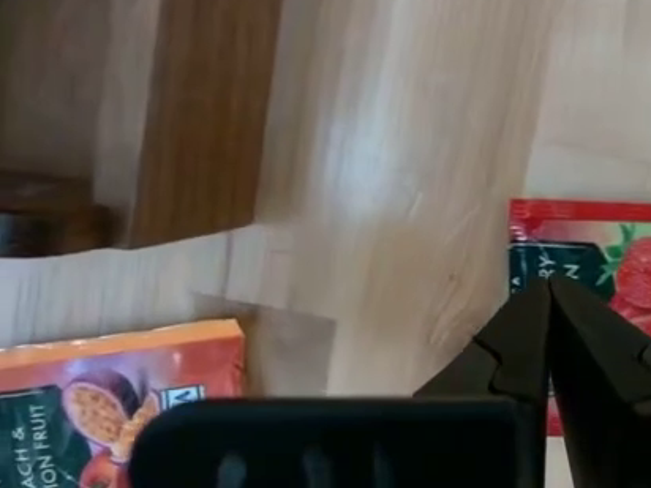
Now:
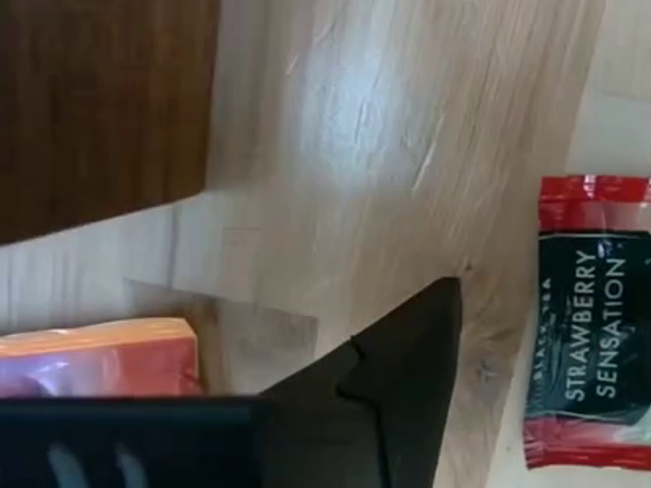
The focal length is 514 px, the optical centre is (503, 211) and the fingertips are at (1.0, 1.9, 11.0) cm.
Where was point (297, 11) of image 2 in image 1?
[324, 92]
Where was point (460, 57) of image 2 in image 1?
[442, 120]
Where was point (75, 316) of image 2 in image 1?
[150, 320]
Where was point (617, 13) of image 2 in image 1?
[553, 87]
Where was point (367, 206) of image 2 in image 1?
[374, 231]
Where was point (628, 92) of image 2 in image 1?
[566, 142]
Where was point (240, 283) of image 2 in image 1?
[278, 294]
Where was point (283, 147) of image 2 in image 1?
[311, 190]
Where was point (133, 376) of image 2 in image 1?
[194, 367]
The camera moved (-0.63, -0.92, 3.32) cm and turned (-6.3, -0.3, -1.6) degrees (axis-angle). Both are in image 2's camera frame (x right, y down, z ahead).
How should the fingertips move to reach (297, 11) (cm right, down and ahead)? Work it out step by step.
Same point in image 1: (324, 92)
Lens distortion: small
Corrected for the turn = (324, 92) rotated by (6.3, 0.3, 1.6) degrees = (325, 26)
Parallax in x = 325 - 297 = 28 px
Pixels from centre = 325 - 503 = -178 px
Depth = (focal length × move right - pixels from centre × move ahead) / parallax = (514 × (-0.63) - (-178) × 3.32) / 28 = (-323.82 - (-590.96)) / 28 = 267.14 / 28 = 9.5 cm
Right of the camera = (x - centre x) × depth / focal length = (297 - 503) × 9.5 / 514 = -3.8 cm
Down from the camera = (y - centre y) × depth / focal length = (11 - 211) × 9.5 / 514 = -3.7 cm
From the fingertips = (right, down, depth) - fingertips = (-3.8, -3.7, 9.5) - (1.0, 1.9, 11.0) = (-4.8, -5.6, -1.5) cm
If I closed now, would that point be between the fingertips? no
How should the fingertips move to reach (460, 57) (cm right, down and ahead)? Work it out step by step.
Same point in image 1: (442, 120)
Lens distortion: small, but the shift is too small to rely on once the turn is undone
Depth ≈ 9.4 cm
Right of the camera = (x - centre x) × depth / focal length = (460 - 503) × 9.4 / 514 = -0.8 cm
Down from the camera = (y - centre y) × depth / focal length = (57 - 211) × 9.4 / 514 = -2.8 cm
From the fingertips = (right, down, depth) - fingertips = (-0.8, -2.8, 9.4) - (1.0, 1.9, 11.0) = (-1.8, -4.7, -1.6) cm
If I closed now, would that point be between the fingertips? no
